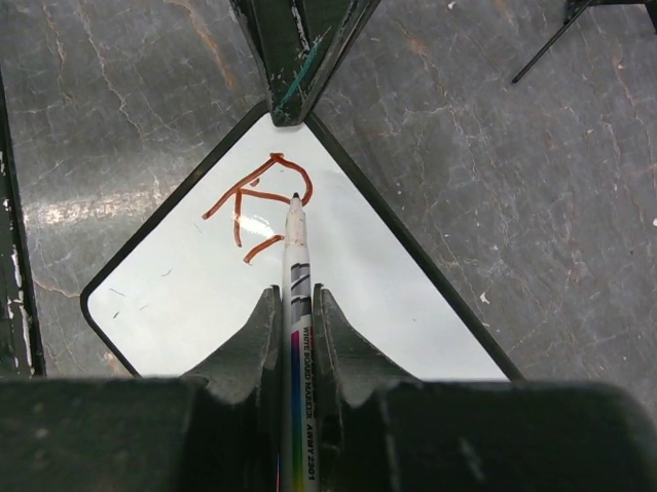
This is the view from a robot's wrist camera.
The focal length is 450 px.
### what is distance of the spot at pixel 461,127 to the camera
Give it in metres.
0.402 m

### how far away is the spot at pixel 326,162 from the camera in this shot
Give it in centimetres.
20.0 cm

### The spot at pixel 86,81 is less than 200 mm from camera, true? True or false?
false

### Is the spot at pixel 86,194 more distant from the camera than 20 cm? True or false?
true

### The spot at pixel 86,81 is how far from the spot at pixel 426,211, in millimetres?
289 mm

